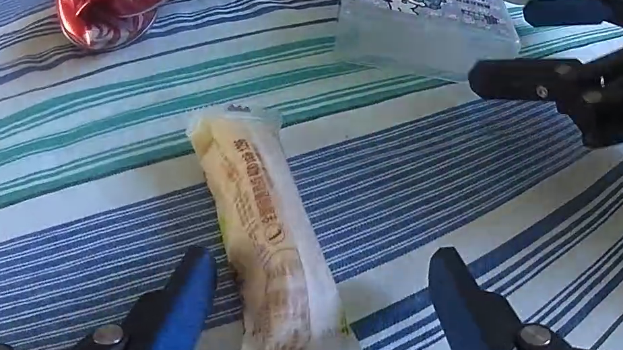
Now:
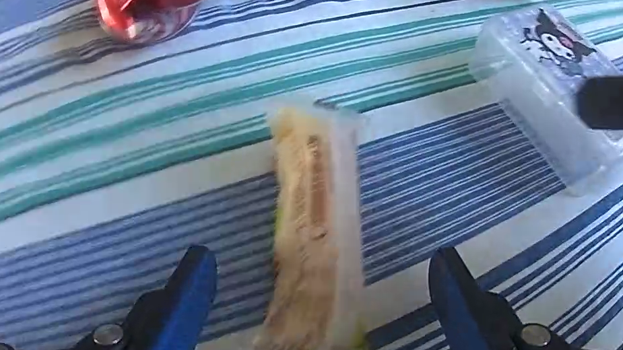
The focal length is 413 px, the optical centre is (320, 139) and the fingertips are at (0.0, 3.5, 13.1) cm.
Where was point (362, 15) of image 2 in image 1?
[318, 22]
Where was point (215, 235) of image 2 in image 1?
[161, 240]
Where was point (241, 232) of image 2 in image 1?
[185, 238]
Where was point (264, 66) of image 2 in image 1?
[219, 72]
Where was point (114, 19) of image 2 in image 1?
[71, 25]
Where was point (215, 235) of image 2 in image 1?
[161, 241]
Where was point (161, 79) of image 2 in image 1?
[117, 85]
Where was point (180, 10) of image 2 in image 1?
[135, 16]
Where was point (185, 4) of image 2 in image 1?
[138, 10]
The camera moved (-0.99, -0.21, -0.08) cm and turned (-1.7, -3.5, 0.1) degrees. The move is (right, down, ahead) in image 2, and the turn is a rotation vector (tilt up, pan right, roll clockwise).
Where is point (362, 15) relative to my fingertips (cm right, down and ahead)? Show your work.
In image 1: (318, 22)
Lens distortion: small
With the camera's turn undone = (318, 22) rotated by (1.7, 3.5, -0.1) degrees = (343, 8)
Shift in x = 343 − 362 = -19 px
Pixels from centre = 343 − 320 = 23 px
Depth = (focal length × move right − pixels from centre × move ahead) / shift = (413 × (-0.99) − 23 × (-0.08)) / (-19) = (-408.87 − (-1.84)) / (-19) = -407.03 / (-19) = 21.4 cm
Right of the camera ≈ 2.2 cm
Down from the camera ≈ -6.7 cm
Offset = (right, down, depth) − fingertips = (2.2, -6.7, 21.4) − (0.0, 3.5, 13.1) = (2.2, -10.2, 8.3) cm
Between the fingers? no
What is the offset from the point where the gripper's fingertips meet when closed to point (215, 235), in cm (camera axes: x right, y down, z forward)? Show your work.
In image 1: (161, 240)
Lens distortion: too large to triangulate
Depth by eye ≈ 13.4 cm
Right of the camera = (x − centre x) × depth / focal length = (215 − 320) × 13.4 / 413 = -3.4 cm
Down from the camera = (y − centre y) × depth / focal length = (235 − 139) × 13.4 / 413 = 3.1 cm
Offset = (right, down, depth) − fingertips = (-3.4, 3.1, 13.4) − (0.0, 3.5, 13.1) = (-3.4, -0.4, 0.3) cm
Between the fingers? maybe
